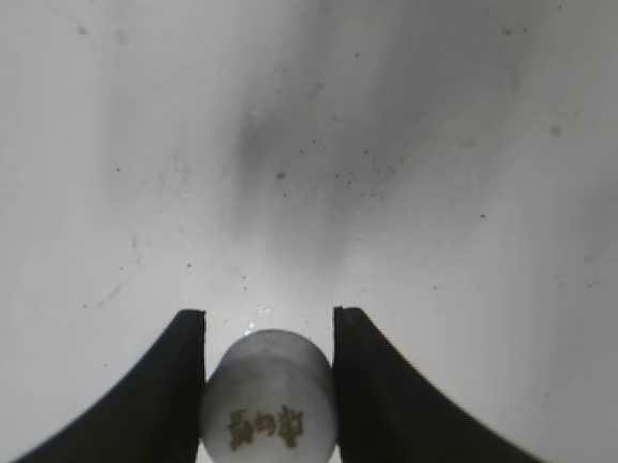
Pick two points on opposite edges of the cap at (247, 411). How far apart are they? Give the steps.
Actual span ≈ 2.7 cm
Edges: (201, 411), (334, 411)
Span in pixels = 334 - 201 = 133 px
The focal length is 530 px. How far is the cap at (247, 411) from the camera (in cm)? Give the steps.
Distance from the camera = focal length × actual span / span in pixels = 530 × 2.7 / 133 = 10.8 cm
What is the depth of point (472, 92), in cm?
13.2
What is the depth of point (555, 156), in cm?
13.4
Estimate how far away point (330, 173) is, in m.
0.14
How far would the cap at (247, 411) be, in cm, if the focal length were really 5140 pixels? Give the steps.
Distance from the camera = focal length × actual span / span in pixels = 5140 × 2.7 / 133 = 104.3 cm
